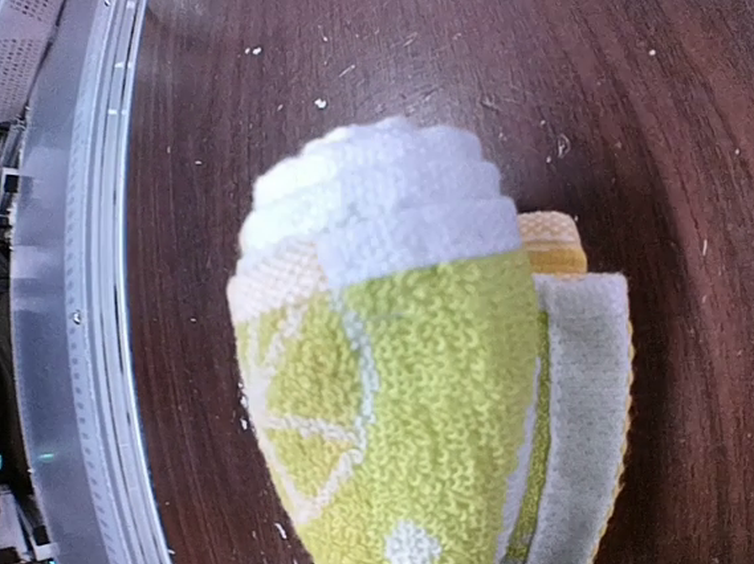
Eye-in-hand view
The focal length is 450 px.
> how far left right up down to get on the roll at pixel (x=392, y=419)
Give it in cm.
left by 0.2 centimetres, up by 5.3 centimetres
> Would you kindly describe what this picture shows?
A yellow-green and white patterned terry cloth, rolled up, rests on a dark brown wood-grain surface with a metallic edge at the left.
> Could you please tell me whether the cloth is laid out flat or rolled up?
The cloth is rolled up, with a loose part sticking out at the side.
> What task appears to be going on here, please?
Rolling or handling a towel
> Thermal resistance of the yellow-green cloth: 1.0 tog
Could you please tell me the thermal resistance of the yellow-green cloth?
1.0 tog
